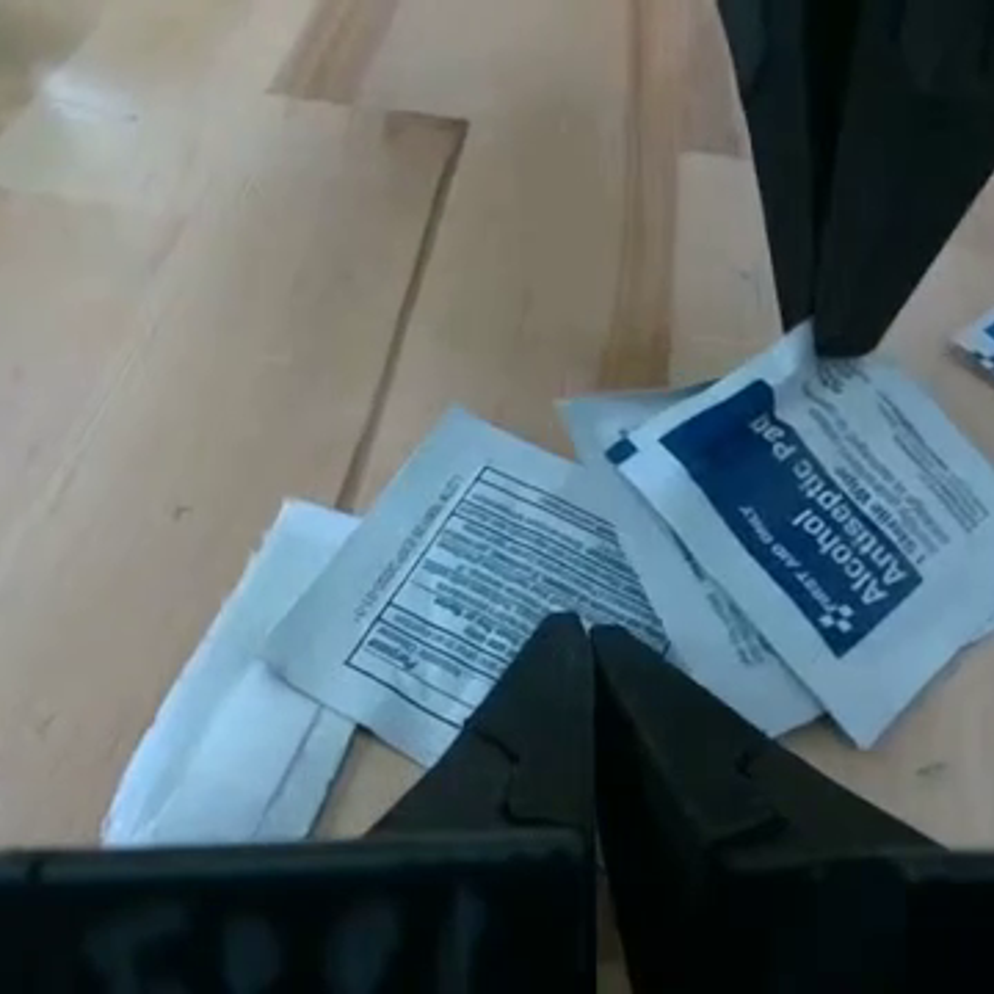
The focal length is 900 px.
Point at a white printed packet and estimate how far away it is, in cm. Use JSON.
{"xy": [456, 578], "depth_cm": 11.9}
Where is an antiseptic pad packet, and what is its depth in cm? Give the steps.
Location: (826, 517)
Opposite edges: (725, 378), (959, 647)
Size in the image = sqrt((959 - 725)^2 + (647 - 378)^2) = 357 px
Physical size: about 4.8 cm
Distance from the camera = focal length * physical size / size in the image = 900 * 4.8 / 357 = 12.1 cm
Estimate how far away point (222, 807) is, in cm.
9.9
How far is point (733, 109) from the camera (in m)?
0.197
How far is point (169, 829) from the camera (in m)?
0.098
